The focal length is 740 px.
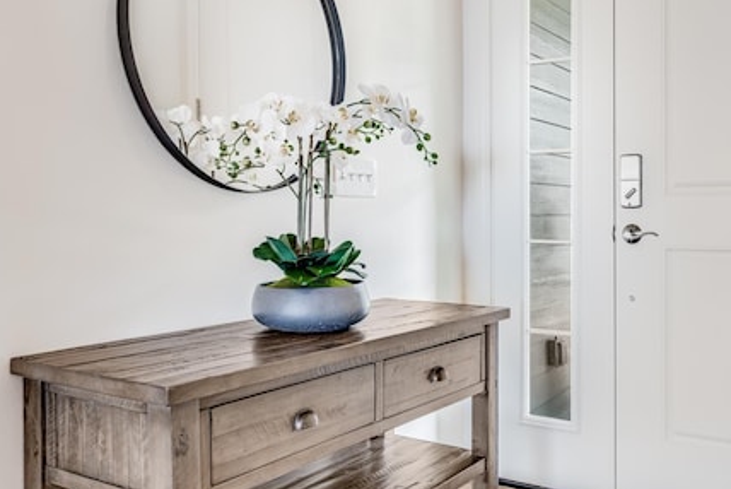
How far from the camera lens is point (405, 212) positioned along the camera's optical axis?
93.8 inches

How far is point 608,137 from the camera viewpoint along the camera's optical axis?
2315mm

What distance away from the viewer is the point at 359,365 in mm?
1548

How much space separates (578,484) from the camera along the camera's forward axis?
7.97 ft

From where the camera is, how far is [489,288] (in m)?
2.61

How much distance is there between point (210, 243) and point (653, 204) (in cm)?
135

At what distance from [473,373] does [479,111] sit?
41.7 inches

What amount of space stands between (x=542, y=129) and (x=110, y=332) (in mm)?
1545

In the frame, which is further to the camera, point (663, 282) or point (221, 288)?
point (663, 282)

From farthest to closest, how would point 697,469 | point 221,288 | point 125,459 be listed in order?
point 697,469 → point 221,288 → point 125,459

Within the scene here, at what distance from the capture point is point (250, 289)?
1.89 m

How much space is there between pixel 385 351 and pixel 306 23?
36.7 inches

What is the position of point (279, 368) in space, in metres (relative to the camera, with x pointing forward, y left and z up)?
(1.35, 0.15, -0.22)

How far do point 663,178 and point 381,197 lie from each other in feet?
2.88

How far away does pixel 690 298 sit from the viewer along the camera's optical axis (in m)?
2.20

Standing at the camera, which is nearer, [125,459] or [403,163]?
[125,459]

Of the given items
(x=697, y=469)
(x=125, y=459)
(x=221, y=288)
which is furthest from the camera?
(x=697, y=469)

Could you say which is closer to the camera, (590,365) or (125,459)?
(125,459)

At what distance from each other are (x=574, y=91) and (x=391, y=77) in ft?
2.01

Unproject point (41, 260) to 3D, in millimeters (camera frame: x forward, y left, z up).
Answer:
(1461, 608, -29)

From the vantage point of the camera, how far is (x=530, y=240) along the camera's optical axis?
2.52 m

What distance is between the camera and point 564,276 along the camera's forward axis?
244 centimetres

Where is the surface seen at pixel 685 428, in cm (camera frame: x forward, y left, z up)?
(223, -99, -57)
